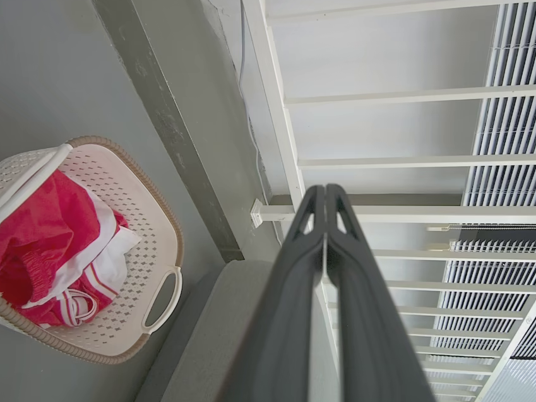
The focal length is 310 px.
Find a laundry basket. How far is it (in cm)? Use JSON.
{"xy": [107, 339], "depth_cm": 43.0}
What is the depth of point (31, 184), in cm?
29.1
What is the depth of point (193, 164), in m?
0.735
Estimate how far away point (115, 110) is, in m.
0.580
